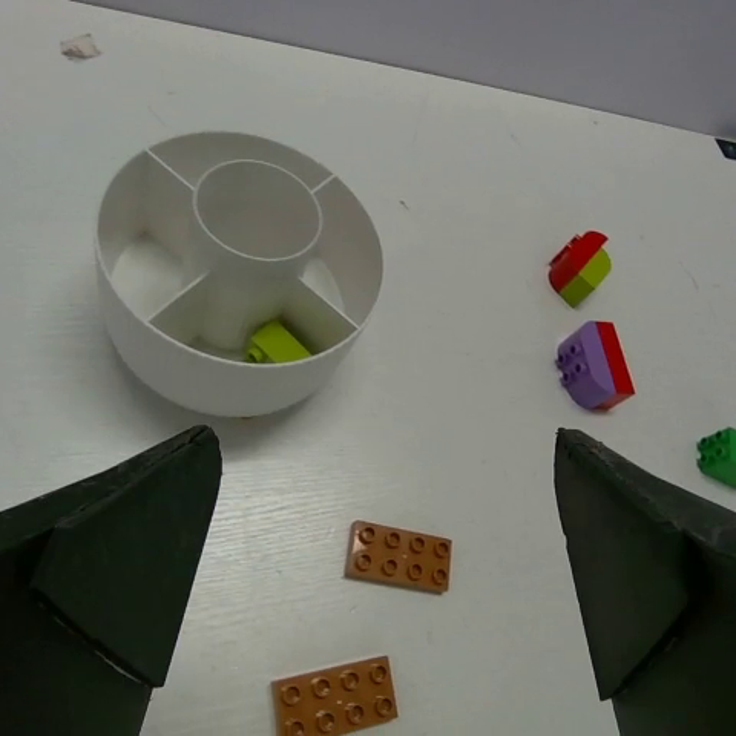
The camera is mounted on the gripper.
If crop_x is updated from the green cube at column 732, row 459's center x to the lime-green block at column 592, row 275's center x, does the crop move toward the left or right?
Left.
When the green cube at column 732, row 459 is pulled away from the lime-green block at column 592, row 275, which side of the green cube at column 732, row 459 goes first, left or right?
Right.
